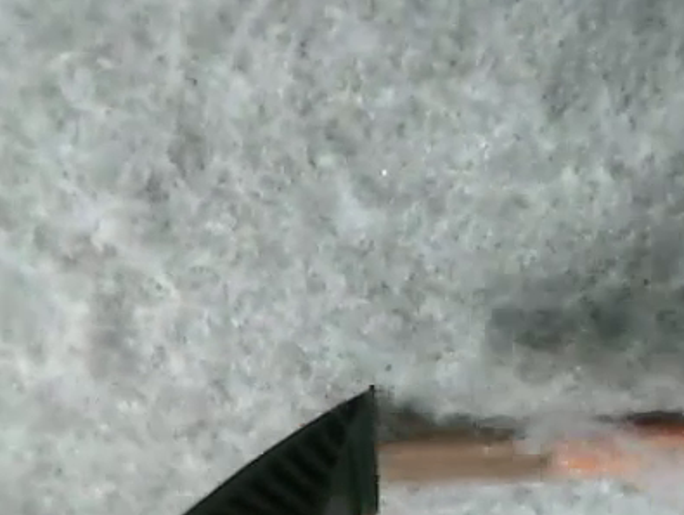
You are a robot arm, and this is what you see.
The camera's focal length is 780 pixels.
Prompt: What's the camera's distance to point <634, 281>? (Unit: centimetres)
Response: 13.2 cm

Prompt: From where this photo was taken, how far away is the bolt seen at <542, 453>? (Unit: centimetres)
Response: 14.9 cm

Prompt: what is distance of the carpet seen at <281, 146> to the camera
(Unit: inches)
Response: 5.0 in

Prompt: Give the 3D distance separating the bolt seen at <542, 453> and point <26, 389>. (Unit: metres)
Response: 0.099 m

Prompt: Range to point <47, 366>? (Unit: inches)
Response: 5.9 in

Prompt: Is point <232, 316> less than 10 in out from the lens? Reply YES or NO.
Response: YES

